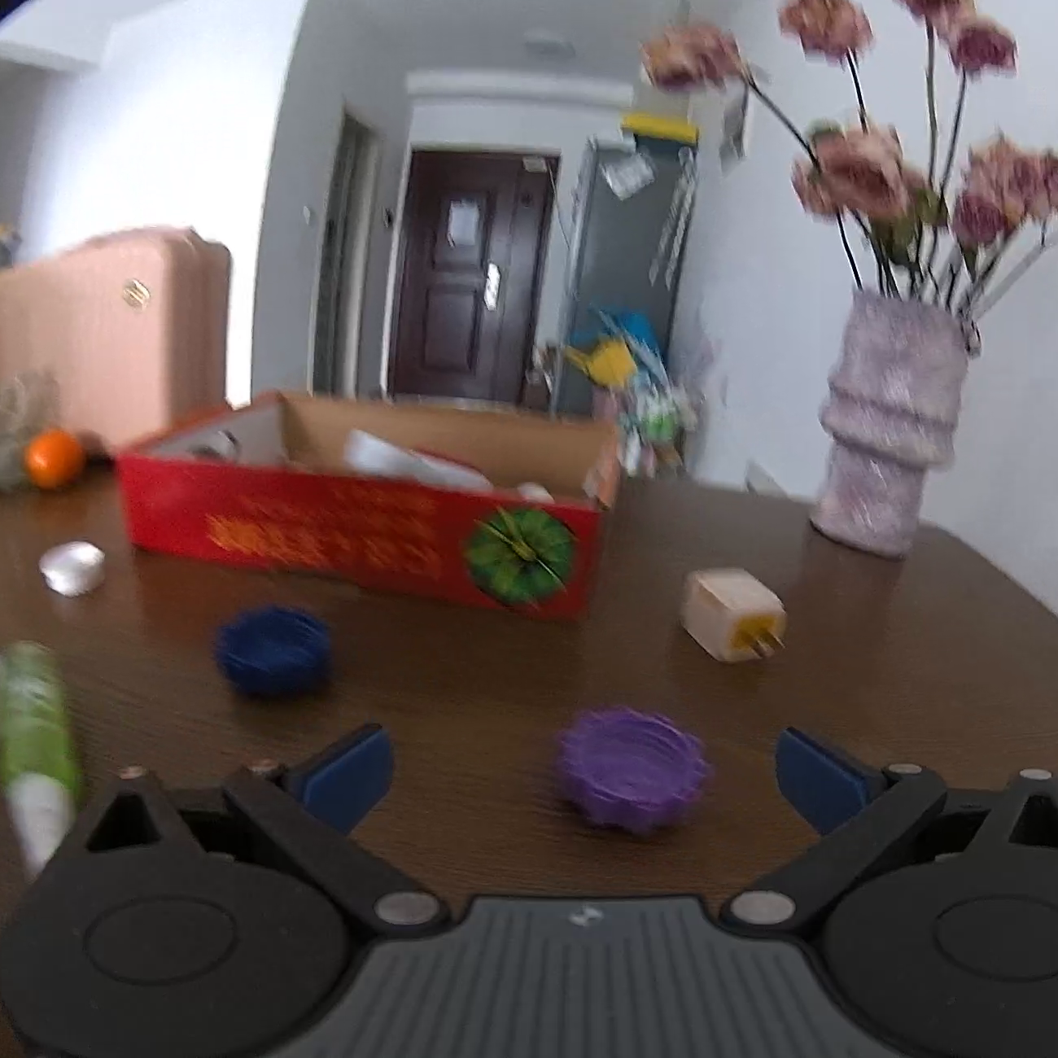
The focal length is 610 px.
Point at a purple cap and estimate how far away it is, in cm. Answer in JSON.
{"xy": [628, 769], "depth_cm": 20.8}
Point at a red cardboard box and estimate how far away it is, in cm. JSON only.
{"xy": [281, 504], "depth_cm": 30.8}
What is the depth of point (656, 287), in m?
2.728
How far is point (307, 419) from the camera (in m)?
0.510
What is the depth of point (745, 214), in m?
1.667
